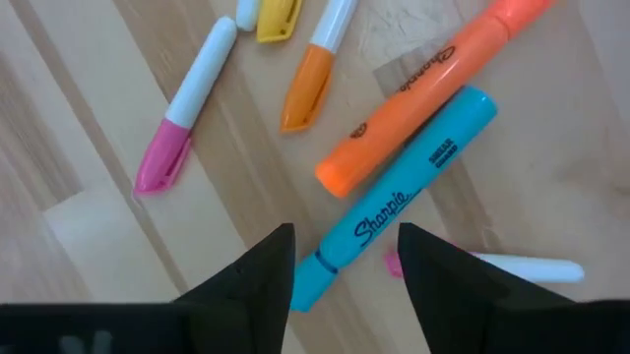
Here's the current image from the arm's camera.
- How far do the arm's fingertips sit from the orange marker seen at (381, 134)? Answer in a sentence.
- Measured at the fingertips, my distance to the orange marker seen at (381, 134) is 0.044 meters.
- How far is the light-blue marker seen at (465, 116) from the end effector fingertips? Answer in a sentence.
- The light-blue marker seen at (465, 116) sits 0.066 meters from the gripper's fingertips.
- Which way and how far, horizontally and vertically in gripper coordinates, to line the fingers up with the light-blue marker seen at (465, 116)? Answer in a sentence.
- To line the gripper up with the light-blue marker seen at (465, 116) in its own frame, it should move 0.048 meters to the right and 0.035 meters up.
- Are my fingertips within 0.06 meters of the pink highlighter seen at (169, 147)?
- No
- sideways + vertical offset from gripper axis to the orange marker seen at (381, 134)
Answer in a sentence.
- The alignment correction needed for the orange marker seen at (381, 134) in the end effector's frame is 0.016 meters to the right and 0.027 meters up.
